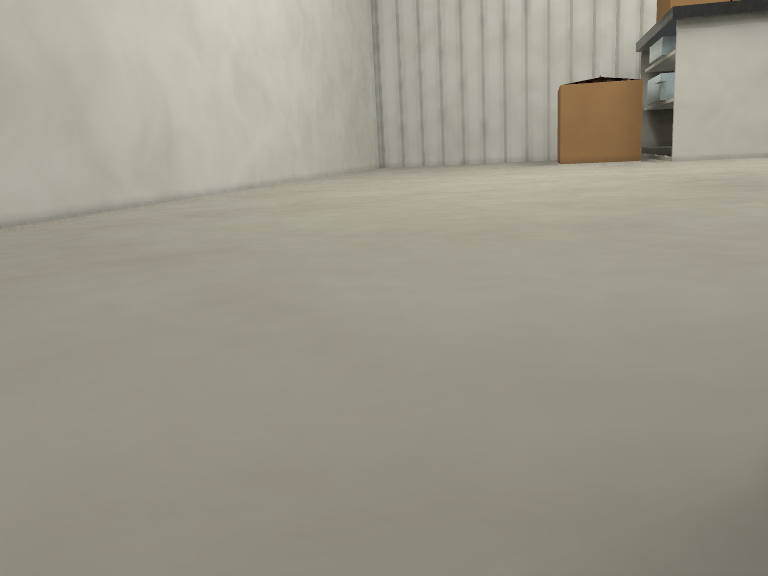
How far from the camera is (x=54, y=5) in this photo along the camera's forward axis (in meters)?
2.041

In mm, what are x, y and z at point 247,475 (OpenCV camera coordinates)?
(-69, 95, 334)

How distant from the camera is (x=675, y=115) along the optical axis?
13.540 ft

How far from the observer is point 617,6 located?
18.151 feet

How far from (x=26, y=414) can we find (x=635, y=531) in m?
0.376

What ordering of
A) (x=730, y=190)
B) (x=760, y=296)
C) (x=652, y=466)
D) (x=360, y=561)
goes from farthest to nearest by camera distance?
(x=730, y=190), (x=760, y=296), (x=652, y=466), (x=360, y=561)

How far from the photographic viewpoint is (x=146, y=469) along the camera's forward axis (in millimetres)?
346

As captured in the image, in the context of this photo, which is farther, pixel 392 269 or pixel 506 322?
pixel 392 269

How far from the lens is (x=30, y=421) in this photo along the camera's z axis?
0.420 m

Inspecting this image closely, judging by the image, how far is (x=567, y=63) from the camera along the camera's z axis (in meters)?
5.721

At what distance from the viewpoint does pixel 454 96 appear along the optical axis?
5986mm

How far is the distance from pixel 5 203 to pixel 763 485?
6.595 ft

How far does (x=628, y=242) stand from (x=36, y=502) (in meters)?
0.906

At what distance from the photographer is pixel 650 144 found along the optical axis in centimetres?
550.4

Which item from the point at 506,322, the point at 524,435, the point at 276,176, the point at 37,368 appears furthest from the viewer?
the point at 276,176

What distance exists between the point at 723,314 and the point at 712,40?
4.102 metres

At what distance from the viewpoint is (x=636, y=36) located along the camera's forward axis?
5.559 metres

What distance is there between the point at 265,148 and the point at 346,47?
1967 millimetres

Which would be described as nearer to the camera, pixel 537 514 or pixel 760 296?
pixel 537 514

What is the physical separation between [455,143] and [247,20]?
299.1cm

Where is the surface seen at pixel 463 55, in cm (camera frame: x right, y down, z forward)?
(71.2, -208.3, 589.5)

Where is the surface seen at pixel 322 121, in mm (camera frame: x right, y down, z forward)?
(-431, -1166, 4609)
